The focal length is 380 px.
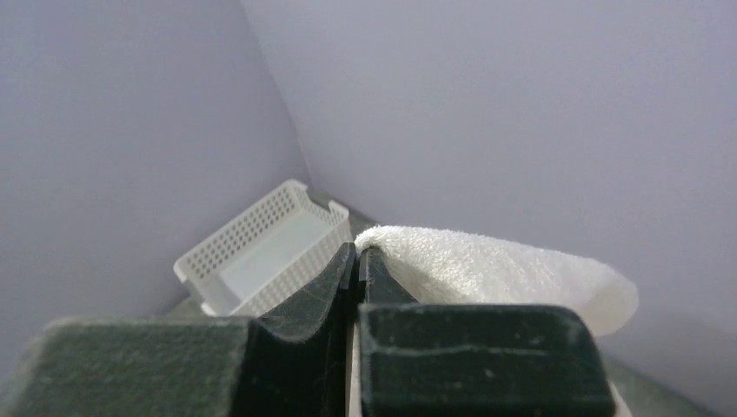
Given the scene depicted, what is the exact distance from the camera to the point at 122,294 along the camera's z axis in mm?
704

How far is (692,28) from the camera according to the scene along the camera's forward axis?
0.25m

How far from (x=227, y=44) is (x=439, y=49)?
0.44 metres

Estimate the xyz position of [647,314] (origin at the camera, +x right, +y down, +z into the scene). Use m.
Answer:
(0.308, 0.121, 0.421)

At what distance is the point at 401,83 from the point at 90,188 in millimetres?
527

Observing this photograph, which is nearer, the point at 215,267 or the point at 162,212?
the point at 162,212

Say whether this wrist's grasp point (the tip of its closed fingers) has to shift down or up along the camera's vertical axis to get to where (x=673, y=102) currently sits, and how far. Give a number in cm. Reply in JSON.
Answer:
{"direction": "up", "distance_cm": 9.8}

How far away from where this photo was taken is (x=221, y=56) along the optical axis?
0.67 m

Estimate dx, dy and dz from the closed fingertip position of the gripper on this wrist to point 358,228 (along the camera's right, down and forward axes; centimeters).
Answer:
(-2.9, 2.8, 63.9)

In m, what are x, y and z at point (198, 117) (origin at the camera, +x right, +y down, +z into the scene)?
(-0.323, -0.162, 0.685)

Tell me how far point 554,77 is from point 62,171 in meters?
0.69

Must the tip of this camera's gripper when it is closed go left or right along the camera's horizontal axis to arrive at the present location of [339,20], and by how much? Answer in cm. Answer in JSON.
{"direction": "left", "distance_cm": 4.3}

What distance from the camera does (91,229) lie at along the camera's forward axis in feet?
2.07

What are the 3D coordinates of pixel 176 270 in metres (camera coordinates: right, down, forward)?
(-0.369, 0.119, 0.698)

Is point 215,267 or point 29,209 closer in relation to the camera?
point 29,209

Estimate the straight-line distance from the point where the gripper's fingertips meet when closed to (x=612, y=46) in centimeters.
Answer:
27.7

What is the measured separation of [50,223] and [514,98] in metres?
0.70

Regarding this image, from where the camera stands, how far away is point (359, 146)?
664 millimetres

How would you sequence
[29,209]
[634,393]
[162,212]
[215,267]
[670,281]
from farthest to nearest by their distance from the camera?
[215,267]
[162,212]
[29,209]
[634,393]
[670,281]

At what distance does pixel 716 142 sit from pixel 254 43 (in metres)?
0.69

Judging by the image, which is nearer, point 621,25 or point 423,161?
point 621,25

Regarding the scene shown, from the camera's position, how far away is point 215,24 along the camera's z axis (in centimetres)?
64.8

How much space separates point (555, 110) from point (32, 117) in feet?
2.23

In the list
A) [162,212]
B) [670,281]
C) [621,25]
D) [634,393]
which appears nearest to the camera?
[621,25]

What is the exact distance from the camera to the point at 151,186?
0.67m

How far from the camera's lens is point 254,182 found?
817 mm

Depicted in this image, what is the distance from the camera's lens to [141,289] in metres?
0.72
